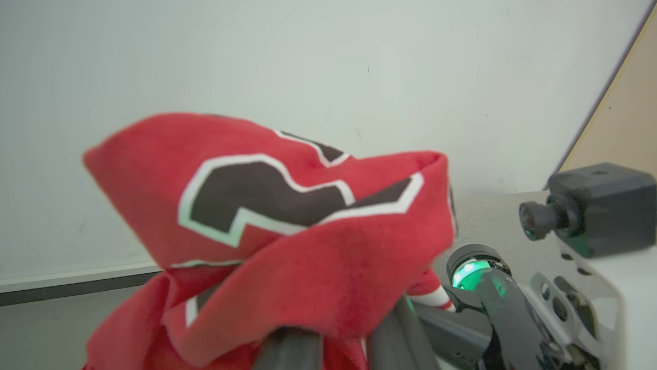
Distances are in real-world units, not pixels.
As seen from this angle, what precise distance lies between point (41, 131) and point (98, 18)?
216 millimetres

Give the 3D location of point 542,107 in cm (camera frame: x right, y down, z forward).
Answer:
(90.9, -33.0, 109.4)

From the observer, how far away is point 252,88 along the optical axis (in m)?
0.577

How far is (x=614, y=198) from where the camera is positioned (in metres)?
0.091

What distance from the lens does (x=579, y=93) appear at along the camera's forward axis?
1159 millimetres

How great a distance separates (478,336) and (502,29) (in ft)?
3.270

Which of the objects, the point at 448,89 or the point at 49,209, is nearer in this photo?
the point at 49,209

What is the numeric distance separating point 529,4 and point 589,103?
2.497 feet

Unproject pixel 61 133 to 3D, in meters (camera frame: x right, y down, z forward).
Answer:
(-0.468, -0.091, 0.465)

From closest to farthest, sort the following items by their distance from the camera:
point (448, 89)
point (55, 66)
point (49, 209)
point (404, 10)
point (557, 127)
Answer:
1. point (55, 66)
2. point (49, 209)
3. point (404, 10)
4. point (448, 89)
5. point (557, 127)

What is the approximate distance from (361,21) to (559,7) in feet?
2.550

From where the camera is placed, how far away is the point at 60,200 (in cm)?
50.5

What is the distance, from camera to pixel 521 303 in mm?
133

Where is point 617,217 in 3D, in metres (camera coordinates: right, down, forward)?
(0.109, 0.012, 0.092)

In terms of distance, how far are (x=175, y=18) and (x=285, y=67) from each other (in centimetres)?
21.2

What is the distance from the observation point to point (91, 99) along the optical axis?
46.4cm

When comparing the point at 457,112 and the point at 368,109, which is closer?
the point at 368,109

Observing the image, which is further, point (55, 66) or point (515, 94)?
point (515, 94)

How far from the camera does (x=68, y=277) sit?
0.571m

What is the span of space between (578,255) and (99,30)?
64.0 centimetres

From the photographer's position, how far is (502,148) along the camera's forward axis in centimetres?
110.9

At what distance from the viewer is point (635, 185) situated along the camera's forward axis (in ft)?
0.289

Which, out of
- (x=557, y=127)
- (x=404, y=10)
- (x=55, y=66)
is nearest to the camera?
(x=55, y=66)
